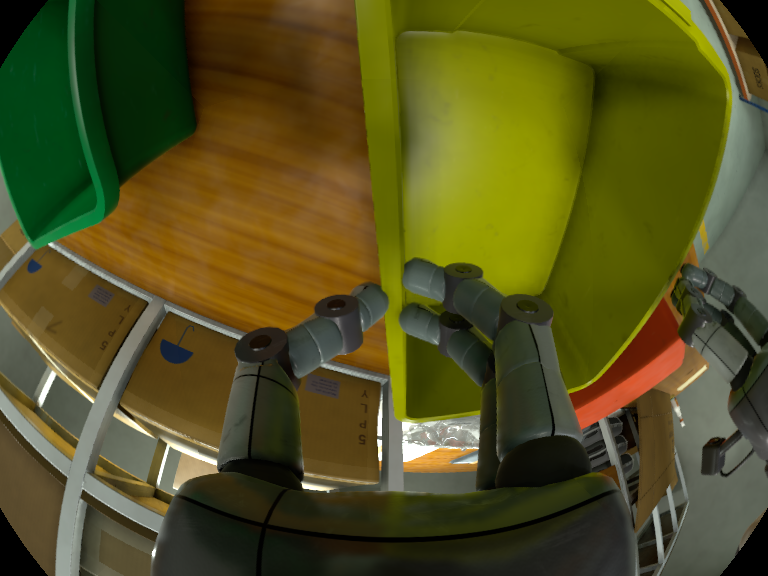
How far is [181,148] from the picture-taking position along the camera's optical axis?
0.648ft

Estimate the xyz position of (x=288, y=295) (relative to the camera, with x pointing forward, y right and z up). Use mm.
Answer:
(337, -126, -10)

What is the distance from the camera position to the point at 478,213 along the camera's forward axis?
24.7cm

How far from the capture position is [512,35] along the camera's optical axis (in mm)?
125

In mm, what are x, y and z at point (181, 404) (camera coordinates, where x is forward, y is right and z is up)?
(271, -282, -162)

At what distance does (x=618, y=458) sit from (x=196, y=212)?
4.356ft

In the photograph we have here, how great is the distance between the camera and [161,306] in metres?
0.337

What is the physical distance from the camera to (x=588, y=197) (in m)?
0.208

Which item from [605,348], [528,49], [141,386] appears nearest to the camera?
[528,49]

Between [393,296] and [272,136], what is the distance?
0.196 metres

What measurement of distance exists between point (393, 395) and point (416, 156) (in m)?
0.197

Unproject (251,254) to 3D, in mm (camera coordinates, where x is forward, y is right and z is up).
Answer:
(293, -160, 40)

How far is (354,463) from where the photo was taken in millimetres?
334

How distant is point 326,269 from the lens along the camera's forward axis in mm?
308

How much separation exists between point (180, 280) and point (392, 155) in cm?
39.4

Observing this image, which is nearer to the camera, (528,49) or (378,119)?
(378,119)

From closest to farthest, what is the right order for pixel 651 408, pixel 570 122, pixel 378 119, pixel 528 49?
pixel 378 119 < pixel 528 49 < pixel 570 122 < pixel 651 408

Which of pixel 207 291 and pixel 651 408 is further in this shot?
pixel 651 408

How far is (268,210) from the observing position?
0.837ft

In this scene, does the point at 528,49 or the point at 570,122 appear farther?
the point at 570,122

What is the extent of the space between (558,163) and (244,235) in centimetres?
34.8

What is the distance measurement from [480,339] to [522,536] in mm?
86

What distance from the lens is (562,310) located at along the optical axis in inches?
11.12
